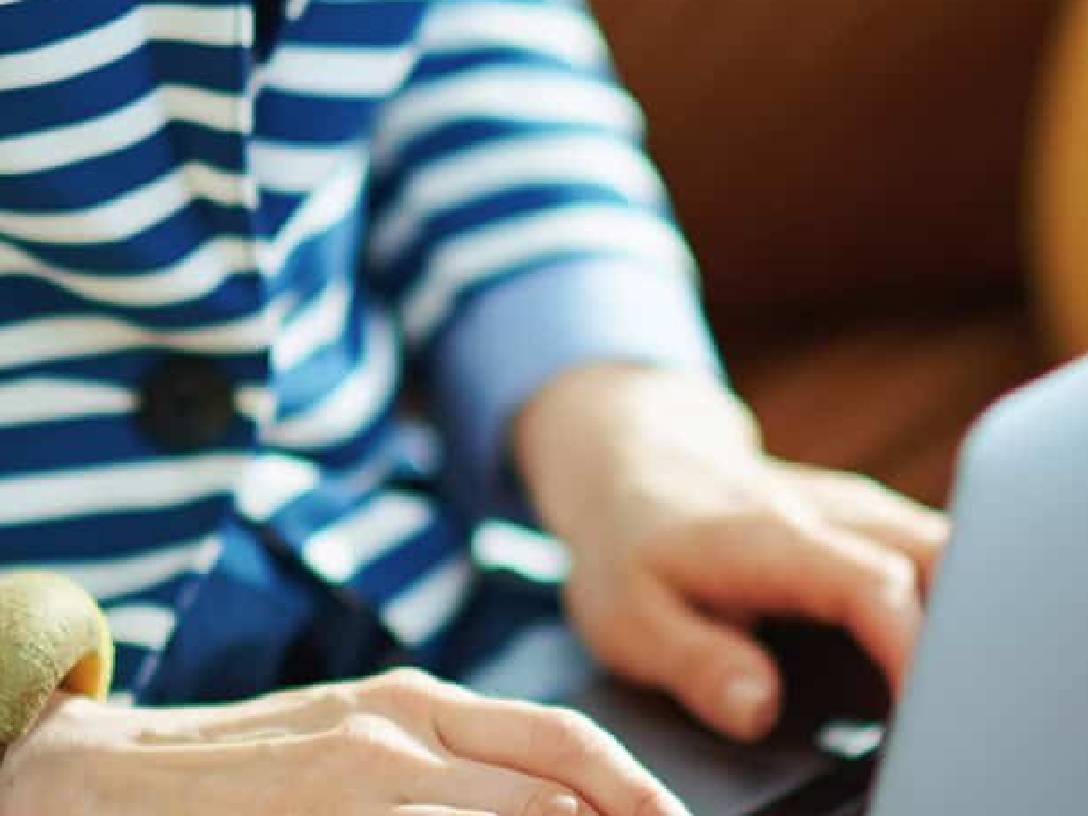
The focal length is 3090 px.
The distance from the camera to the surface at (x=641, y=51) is 39.8 inches.
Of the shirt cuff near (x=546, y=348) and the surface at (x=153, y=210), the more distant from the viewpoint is the shirt cuff near (x=546, y=348).
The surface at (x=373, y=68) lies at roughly 31.3 inches from the camera.
